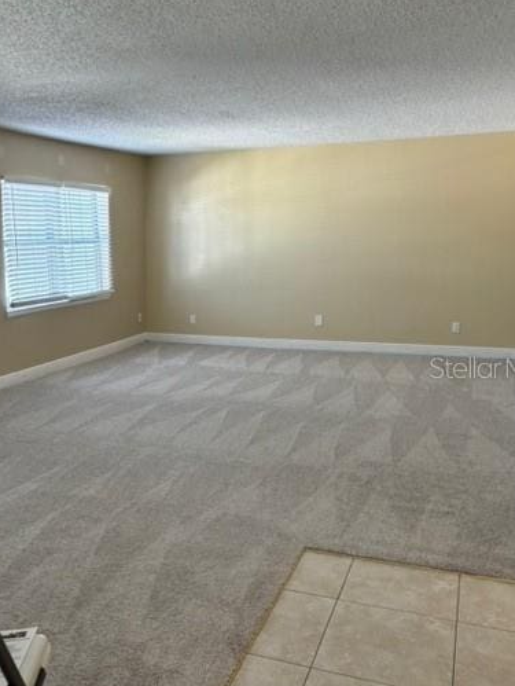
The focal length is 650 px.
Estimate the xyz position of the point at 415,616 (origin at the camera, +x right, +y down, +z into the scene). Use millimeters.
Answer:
(579, 1003, 2384)

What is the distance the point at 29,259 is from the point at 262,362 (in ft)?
8.51

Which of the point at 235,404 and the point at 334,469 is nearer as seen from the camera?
the point at 334,469

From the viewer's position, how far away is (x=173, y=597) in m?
2.51

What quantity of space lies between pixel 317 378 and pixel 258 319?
1906 mm

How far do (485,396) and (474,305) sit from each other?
1856mm

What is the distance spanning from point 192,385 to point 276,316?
2.18 m

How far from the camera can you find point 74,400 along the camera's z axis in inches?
214

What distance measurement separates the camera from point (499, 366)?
6.78 metres

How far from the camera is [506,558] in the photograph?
282cm

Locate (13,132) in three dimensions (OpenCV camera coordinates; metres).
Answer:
(-2.19, -1.88, 5.82)

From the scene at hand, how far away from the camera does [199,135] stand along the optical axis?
637cm

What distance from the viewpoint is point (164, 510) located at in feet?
10.8

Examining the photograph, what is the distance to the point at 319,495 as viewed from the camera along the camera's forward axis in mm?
3501

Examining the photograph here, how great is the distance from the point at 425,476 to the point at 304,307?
13.7ft

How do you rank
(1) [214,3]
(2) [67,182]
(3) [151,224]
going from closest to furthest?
(1) [214,3] < (2) [67,182] < (3) [151,224]

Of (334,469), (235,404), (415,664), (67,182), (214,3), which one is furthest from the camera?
(67,182)

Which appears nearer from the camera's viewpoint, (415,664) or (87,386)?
(415,664)

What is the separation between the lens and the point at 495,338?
7.18 metres

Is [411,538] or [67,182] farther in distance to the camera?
[67,182]

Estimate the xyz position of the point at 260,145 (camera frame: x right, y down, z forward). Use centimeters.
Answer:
(3, -215, 721)

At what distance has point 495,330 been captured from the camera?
7.16 m

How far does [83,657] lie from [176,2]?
2503mm
